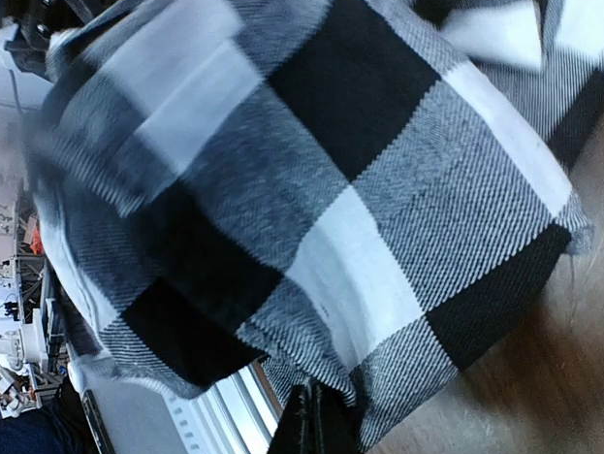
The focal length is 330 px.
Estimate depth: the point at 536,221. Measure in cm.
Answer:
6.4 centimeters
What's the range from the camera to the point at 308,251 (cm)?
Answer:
9.3 centimeters
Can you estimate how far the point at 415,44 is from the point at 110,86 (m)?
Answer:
0.093 meters
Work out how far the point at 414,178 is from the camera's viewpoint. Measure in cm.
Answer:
7.7 centimeters
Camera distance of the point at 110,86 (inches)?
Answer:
3.3 inches
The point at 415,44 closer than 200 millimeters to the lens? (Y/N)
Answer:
Y
